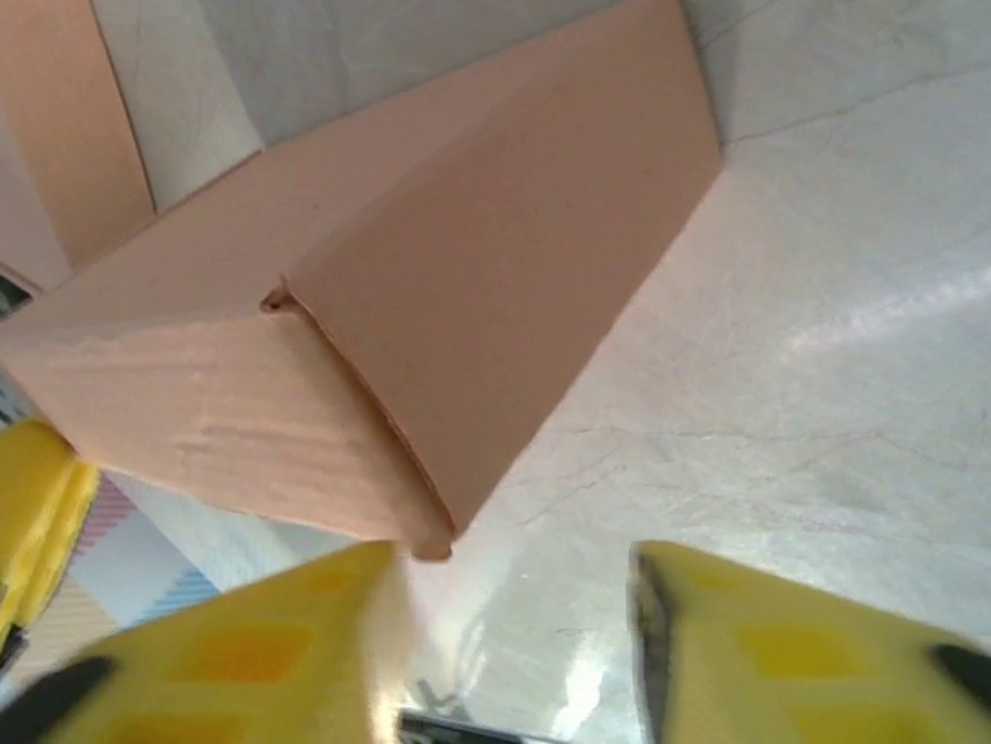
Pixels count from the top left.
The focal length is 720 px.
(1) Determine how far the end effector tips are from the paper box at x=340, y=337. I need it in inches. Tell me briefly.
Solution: The Euclidean distance from the gripper fingertips to the paper box at x=340, y=337 is 1.5 inches.
